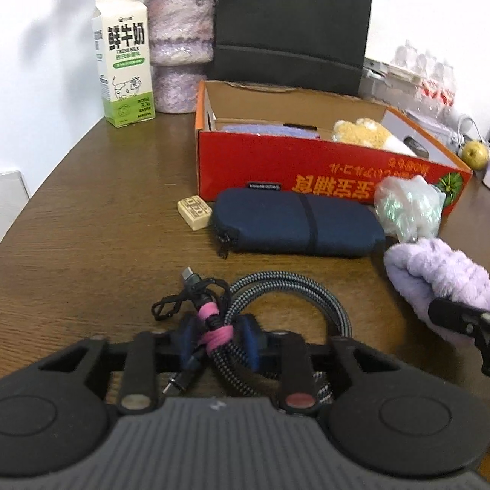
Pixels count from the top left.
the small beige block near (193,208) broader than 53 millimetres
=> no
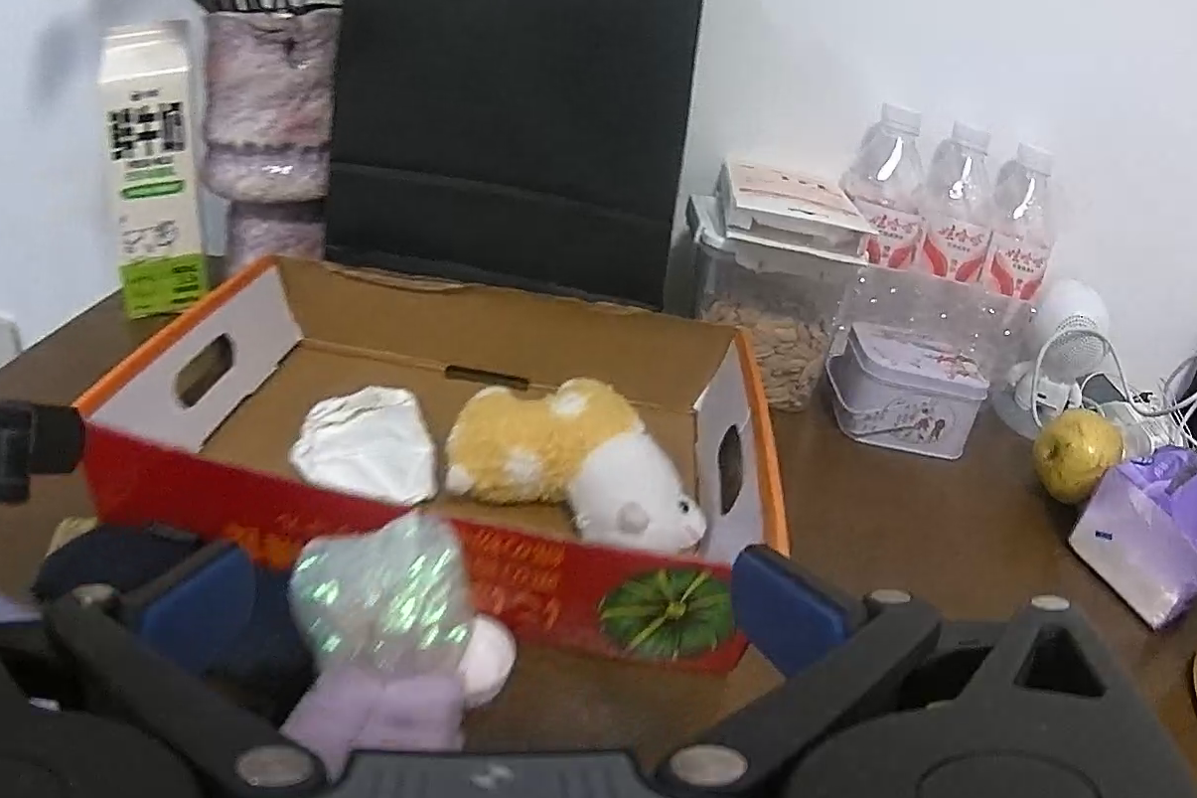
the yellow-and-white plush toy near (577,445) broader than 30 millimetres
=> yes
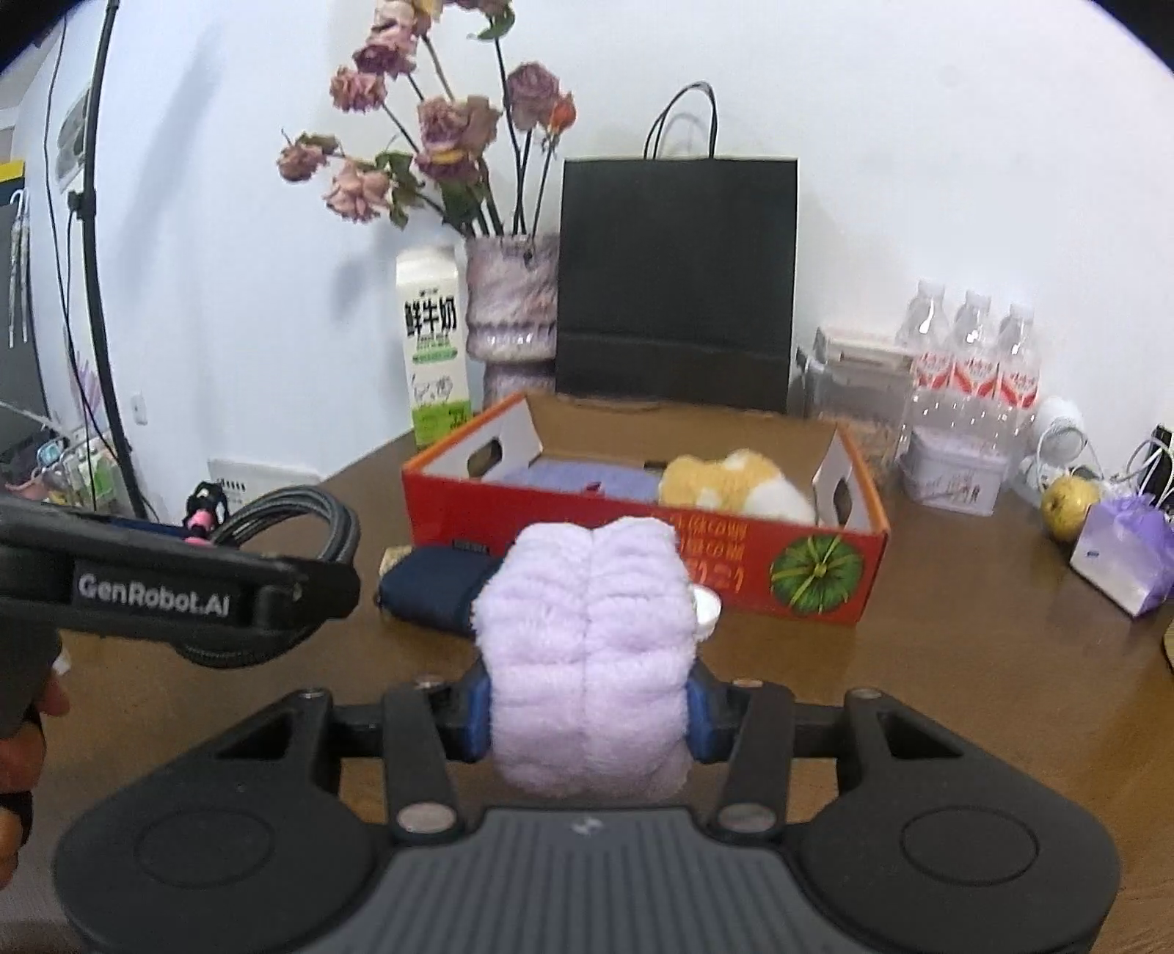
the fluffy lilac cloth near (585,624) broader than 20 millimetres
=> yes
